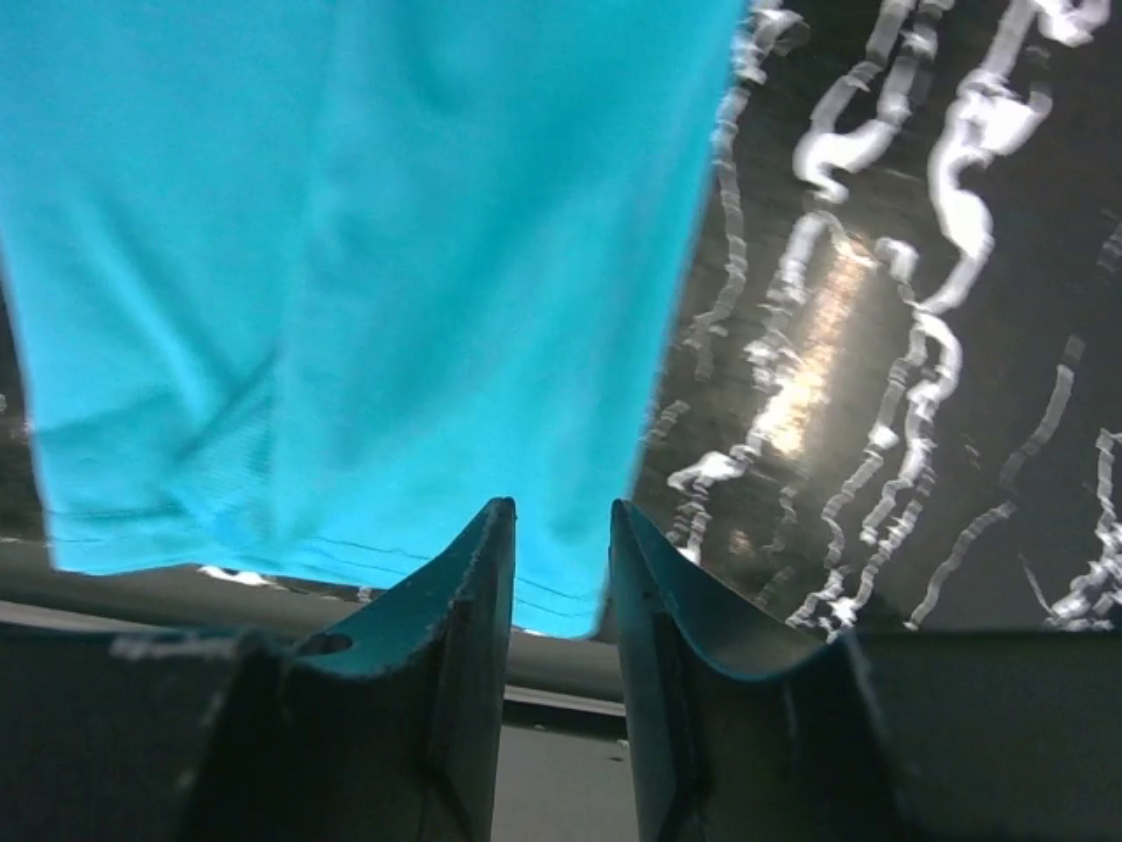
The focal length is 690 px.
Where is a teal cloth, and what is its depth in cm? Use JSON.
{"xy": [344, 255], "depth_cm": 16.9}
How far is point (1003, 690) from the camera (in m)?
0.032
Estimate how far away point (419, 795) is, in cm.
6.4
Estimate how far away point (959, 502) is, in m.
0.240
